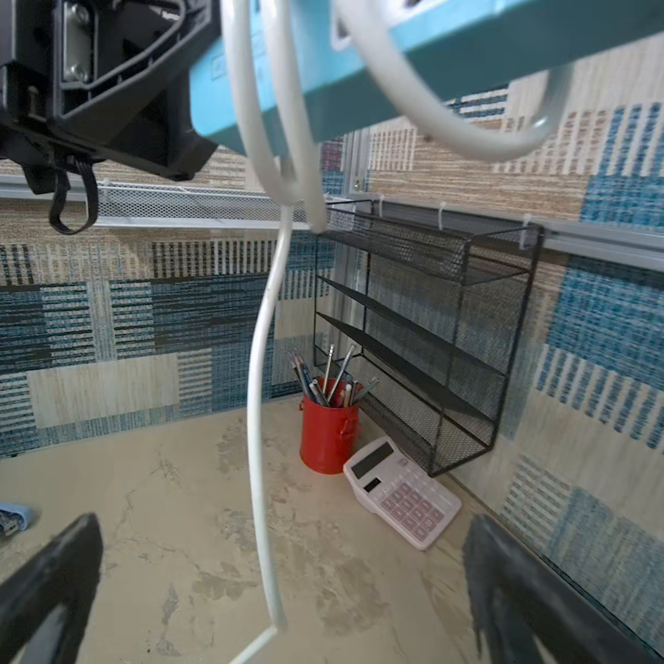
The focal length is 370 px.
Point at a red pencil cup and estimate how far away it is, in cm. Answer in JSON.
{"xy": [330, 425], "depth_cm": 57.4}
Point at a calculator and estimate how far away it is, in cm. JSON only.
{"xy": [396, 489], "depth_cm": 55.2}
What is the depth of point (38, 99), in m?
0.175
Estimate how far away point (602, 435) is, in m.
0.437
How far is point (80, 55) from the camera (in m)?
0.166
